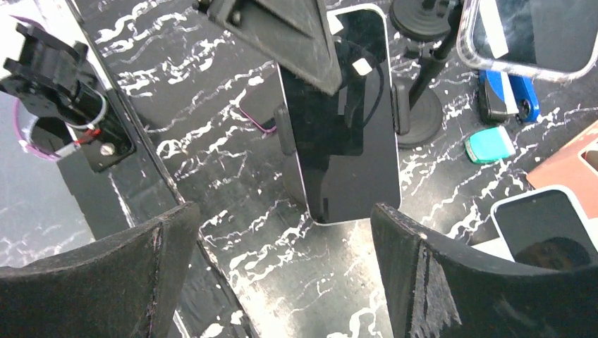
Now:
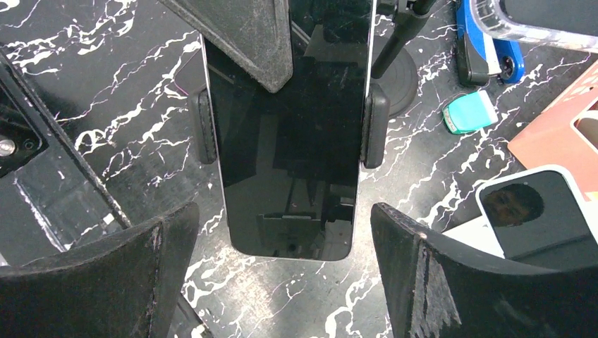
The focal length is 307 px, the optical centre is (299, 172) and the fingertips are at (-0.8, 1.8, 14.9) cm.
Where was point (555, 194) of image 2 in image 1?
[560, 212]
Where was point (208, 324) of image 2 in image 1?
[247, 310]
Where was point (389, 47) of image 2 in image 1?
[417, 85]
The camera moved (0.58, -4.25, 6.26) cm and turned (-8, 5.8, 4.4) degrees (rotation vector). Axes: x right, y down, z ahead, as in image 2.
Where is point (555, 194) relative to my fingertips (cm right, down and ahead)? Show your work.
Match in image 1: (560, 212)
Lens distortion: small
Corrected for the turn = (560, 212) rotated by (8, -5.8, -4.4) degrees = (510, 150)
Disparity in x = 510 − 555 = -45 px
Pixels from centre = 510 − 299 = 211 px
Depth = (focal length × move right − pixels from centre × move ahead) / disparity = (307 × 0.58 − 211 × 6.26) / (-45) = (178.06 − 1320.86) / (-45) = -1142.8 / (-45) = 25.4 cm
Right of the camera ≈ 21.5 cm
Down from the camera ≈ 1.9 cm
From the fingertips = (right, down, depth) − fingertips = (21.5, 1.9, 25.4) − (-0.8, 1.8, 14.9) = (22.3, 0.1, 10.5) cm
Between the fingers? no
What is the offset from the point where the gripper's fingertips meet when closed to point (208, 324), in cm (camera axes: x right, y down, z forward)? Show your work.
Match in image 1: (247, 310)
Lens distortion: small
Corrected for the turn = (247, 310) rotated by (8, -5.8, -4.4) degrees = (227, 268)
Disparity in y = 268 − 324 = -56 px
Pixels from centre = 268 − 172 = 96 px
Depth = (focal length × move down − pixels from centre × move ahead) / disparity = (307 × (-4.25) − 96 × 6.26) / (-56) = (-1304.75 − 600.96) / (-56) = -1905.71 / (-56) = 34.0 cm
Right of the camera ≈ -10.2 cm
Down from the camera ≈ 17.1 cm
From the fingertips = (right, down, depth) − fingertips = (-10.2, 17.1, 34.0) − (-0.8, 1.8, 14.9) = (-9.4, 15.3, 19.1) cm
Between the fingers? no
